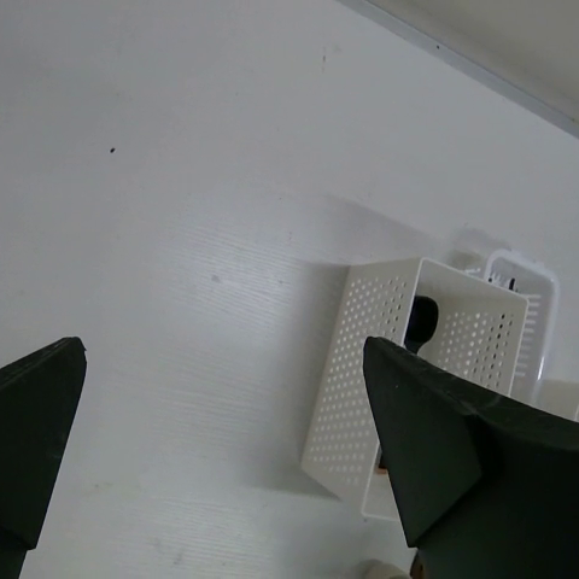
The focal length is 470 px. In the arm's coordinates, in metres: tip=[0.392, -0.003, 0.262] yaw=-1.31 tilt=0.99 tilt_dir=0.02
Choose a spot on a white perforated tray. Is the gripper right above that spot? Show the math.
White perforated tray: pixel (474, 343)
Where the gripper would land: (126, 332)
Error right in the picture ≈ 0.311 m
Error up in the picture ≈ -0.011 m
Picture right, in the arm's axes = (cos(yaw), sin(yaw)) = (cos(-1.31), sin(-1.31)) = (0.258, -0.966)
Picture up, in the arm's axes = (-sin(yaw), cos(yaw)) = (0.966, 0.258)
Move = error right × picture right + error up × picture up = 0.311 × (0.258, -0.966) + (-0.011) × (0.966, 0.258) = (0.070, -0.303) m
Target = tip + move = (0.392, -0.003) + (0.070, -0.303) = (0.462, -0.306) m
Length of the move = √(0.070² + (-0.303)²) = 0.311 m
Lined up (within 0.02 m)? 0.311 ≥ 0.02, so no
